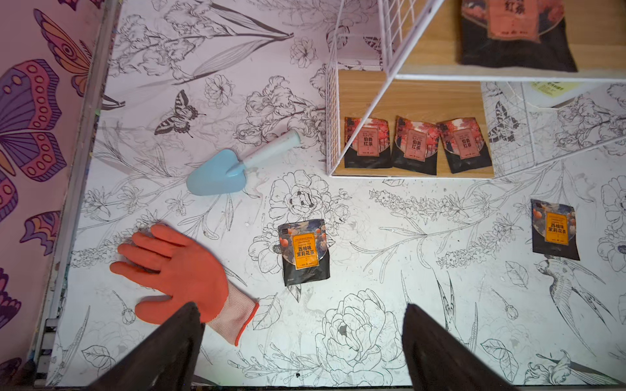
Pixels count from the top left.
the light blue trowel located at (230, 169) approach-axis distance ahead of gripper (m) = 0.285
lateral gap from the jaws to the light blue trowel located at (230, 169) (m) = left: 0.122
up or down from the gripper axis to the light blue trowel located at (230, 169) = down
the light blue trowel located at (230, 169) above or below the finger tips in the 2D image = above
